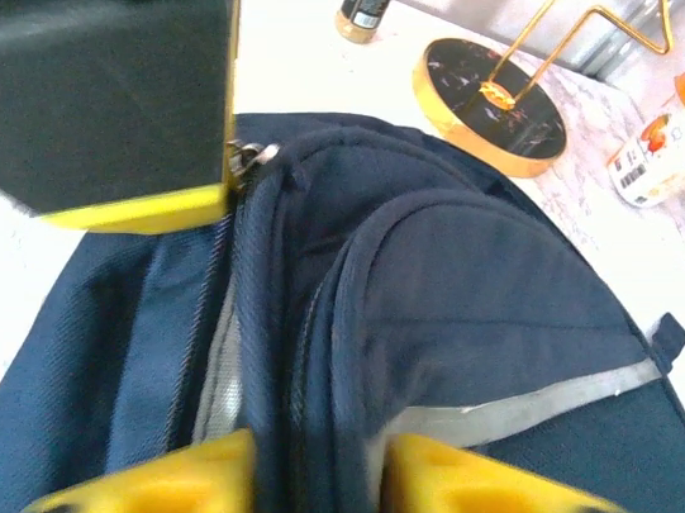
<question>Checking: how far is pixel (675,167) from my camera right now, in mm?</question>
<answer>Approx. 443 mm.</answer>
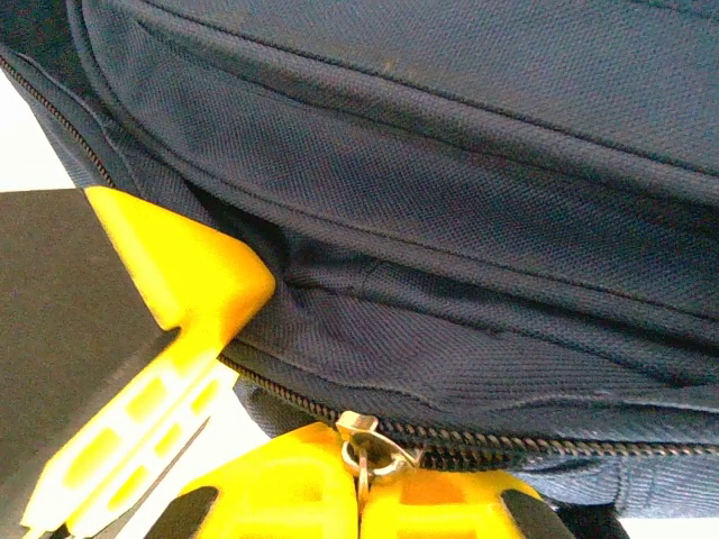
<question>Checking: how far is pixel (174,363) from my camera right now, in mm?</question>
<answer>Approx. 70 mm.</answer>
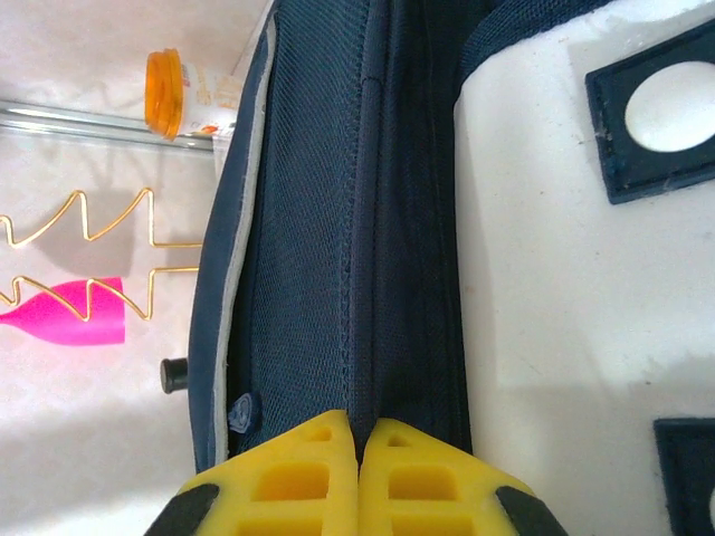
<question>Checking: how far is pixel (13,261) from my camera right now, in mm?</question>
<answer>Approx. 583 mm.</answer>
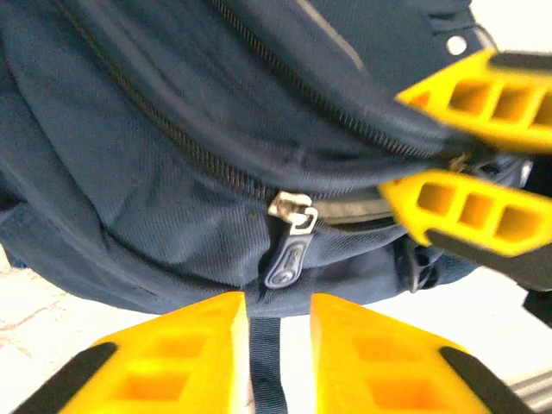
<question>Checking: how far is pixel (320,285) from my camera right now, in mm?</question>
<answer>Approx. 146 mm.</answer>
